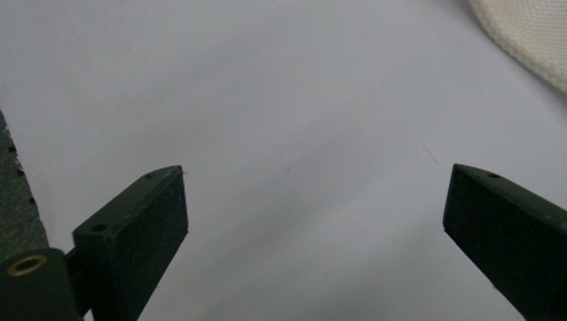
If I'm looking through this camera, how far away is the bag located at (528, 40)? A rough figure will do. Use a full sentence. Answer: The bag located at (528, 40) lies at roughly 19 cm from the camera.
Is the point at (175, 42) in excess of 48 cm from the lens? Answer: No
How distant is the point at (337, 288) from the bag located at (528, 40)? A rough figure will do. Use a full sentence. Answer: Taking depth into account, the bag located at (528, 40) and the point at (337, 288) are 20 cm apart.
From the camera's point of view, is the point at (248, 265) more than 34 cm away? Answer: No
Pick the farther one: the point at (337, 288) or the point at (125, 131). Use a full sentence. Answer: Between the point at (337, 288) and the point at (125, 131), the one lying at greater depth is the point at (125, 131).
Is distance camera to the point at (246, 232) smaller than 21 cm? Answer: Yes
Find the distance between the point at (470, 285) and the camera. A rough figure will do. Tell me briefly. Answer: The point at (470, 285) is at a depth of 15 cm.
What's the range from the camera to the point at (250, 179)? A rough figure will do. Use a full sentence. Answer: The estimated depth of the point at (250, 179) from the camera is 17 cm.
